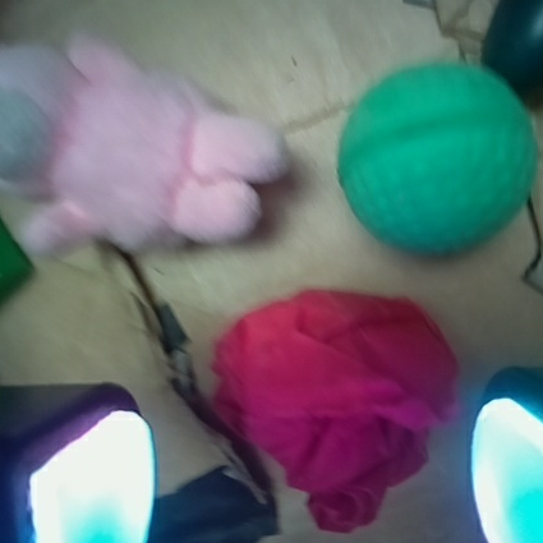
Input: If you measured from the camera, would the red paper or the pink plush bunny be closer?
(A) the red paper
(B) the pink plush bunny
Output: (A) the red paper
Input: How wide should I open the fingers to get around the green ball?
(A) 7 cm
(B) 4 cm
Output: (B) 4 cm
